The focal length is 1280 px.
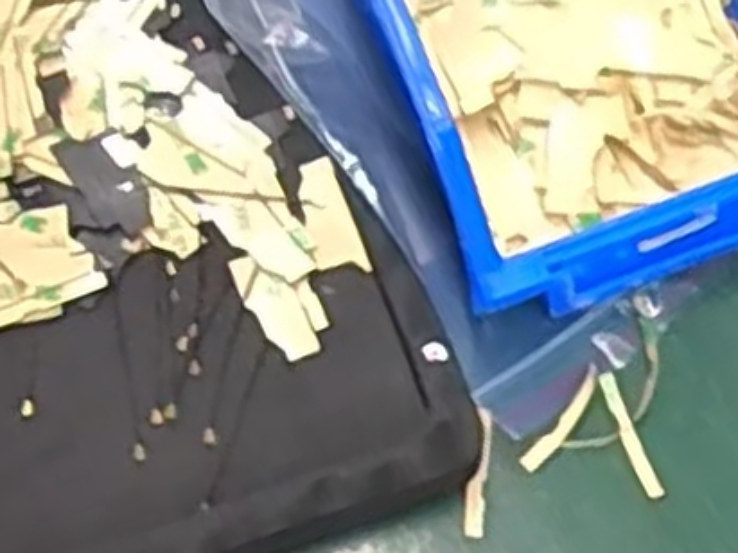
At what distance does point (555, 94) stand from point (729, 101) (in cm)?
4.4

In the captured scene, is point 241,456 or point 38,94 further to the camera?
point 38,94

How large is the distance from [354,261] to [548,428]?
63 mm

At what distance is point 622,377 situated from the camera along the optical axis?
32.2 cm

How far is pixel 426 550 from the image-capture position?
308 mm

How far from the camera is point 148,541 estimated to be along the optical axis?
0.945ft

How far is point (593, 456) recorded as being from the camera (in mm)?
314

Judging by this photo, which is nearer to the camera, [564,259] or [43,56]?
[564,259]

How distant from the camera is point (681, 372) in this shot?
0.320 m

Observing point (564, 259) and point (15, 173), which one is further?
point (15, 173)

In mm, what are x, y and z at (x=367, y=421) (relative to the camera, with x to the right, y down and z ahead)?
(-1, 33, 301)

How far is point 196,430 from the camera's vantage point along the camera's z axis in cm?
30.9

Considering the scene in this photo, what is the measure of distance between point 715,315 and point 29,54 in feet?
0.645

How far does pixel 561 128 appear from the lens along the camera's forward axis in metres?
0.325

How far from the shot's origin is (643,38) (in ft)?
1.076

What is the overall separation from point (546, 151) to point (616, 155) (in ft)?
0.056

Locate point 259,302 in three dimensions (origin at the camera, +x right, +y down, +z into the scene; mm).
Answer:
(-28, 6, 321)

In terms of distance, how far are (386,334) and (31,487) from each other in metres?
0.092

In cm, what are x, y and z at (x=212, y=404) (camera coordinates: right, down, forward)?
(-3.8, 3.1, 31.2)

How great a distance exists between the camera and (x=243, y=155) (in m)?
0.338

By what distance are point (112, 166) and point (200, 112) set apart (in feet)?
0.095
